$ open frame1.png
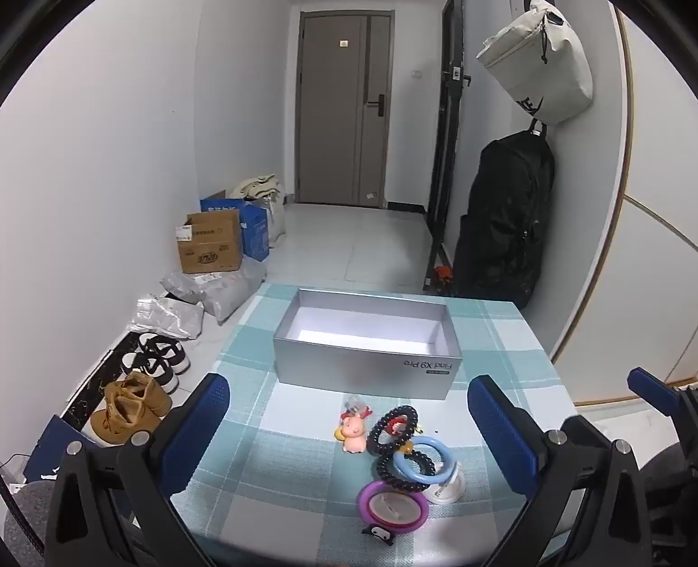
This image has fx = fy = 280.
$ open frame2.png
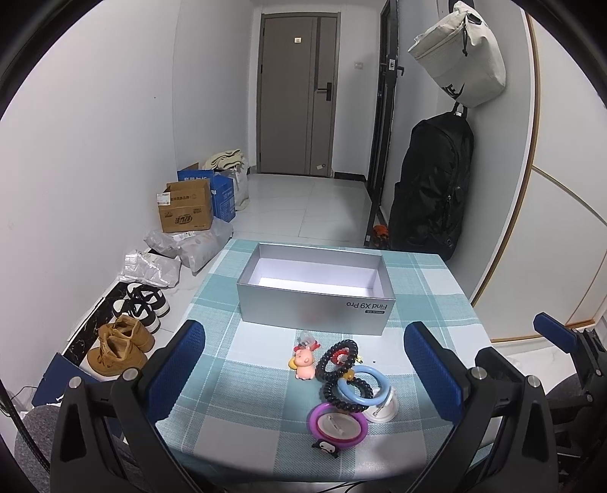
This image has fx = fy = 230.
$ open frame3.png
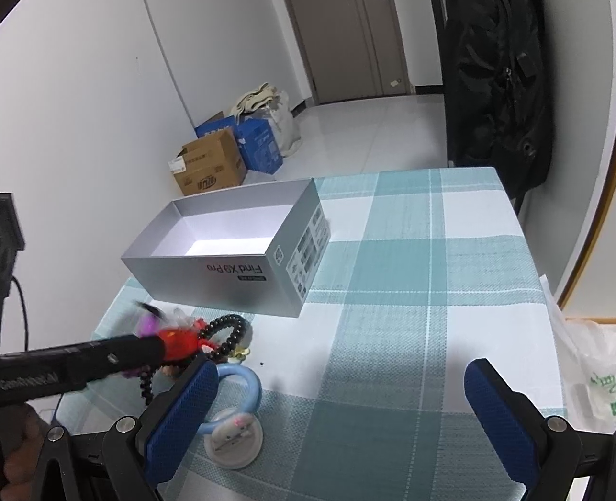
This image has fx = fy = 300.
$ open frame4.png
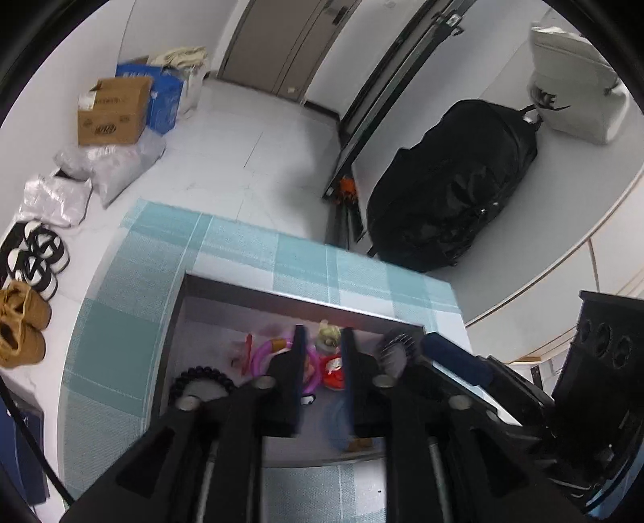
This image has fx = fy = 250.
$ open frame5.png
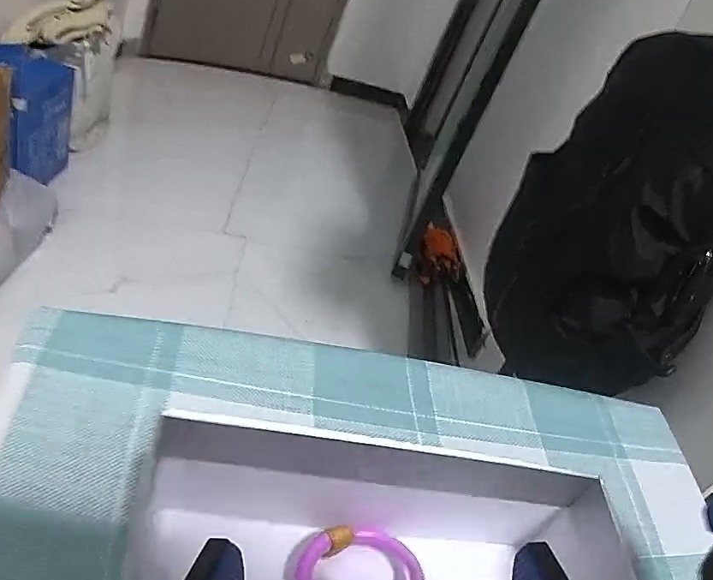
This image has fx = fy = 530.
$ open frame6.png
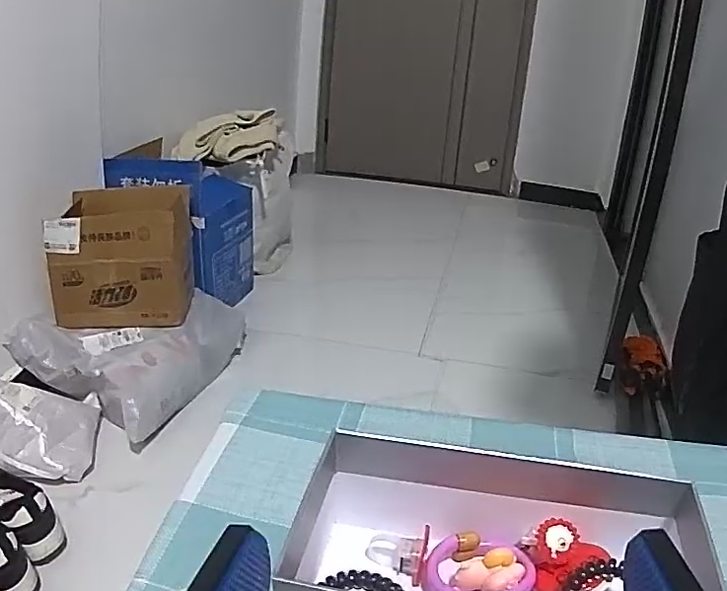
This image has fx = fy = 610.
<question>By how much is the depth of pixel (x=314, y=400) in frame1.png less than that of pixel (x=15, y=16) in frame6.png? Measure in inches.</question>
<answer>24.0 in</answer>
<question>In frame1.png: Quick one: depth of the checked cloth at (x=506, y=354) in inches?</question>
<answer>13.0 in</answer>
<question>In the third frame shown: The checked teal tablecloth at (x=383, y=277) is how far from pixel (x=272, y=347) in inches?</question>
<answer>3.9 in</answer>
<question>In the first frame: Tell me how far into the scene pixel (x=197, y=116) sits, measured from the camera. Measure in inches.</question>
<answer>40.2 in</answer>
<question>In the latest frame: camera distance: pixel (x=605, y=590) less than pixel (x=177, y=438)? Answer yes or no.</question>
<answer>yes</answer>
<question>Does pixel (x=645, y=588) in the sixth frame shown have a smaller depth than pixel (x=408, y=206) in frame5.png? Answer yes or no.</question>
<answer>yes</answer>
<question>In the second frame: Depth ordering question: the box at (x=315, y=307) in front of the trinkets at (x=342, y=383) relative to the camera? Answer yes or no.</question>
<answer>no</answer>
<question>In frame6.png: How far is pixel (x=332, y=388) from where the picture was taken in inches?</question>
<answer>46.4 in</answer>
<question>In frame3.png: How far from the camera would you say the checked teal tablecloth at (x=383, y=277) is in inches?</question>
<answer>8.6 in</answer>
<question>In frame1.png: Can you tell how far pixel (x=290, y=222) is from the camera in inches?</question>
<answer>82.7 in</answer>
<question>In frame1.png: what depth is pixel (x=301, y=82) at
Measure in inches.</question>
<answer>80.0 in</answer>
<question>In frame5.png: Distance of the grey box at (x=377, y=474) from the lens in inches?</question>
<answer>7.4 in</answer>
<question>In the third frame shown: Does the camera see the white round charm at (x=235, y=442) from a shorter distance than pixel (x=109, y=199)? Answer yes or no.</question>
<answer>yes</answer>
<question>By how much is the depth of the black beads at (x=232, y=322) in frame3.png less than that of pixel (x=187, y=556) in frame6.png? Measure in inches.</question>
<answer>2.3 in</answer>
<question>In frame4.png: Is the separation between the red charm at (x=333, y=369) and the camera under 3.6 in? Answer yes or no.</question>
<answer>no</answer>
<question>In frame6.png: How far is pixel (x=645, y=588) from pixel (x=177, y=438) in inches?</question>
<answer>40.1 in</answer>
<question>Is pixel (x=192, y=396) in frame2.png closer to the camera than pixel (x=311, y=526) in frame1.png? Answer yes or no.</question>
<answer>no</answer>
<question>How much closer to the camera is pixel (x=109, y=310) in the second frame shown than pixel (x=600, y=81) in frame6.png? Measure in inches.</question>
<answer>59.9 in</answer>
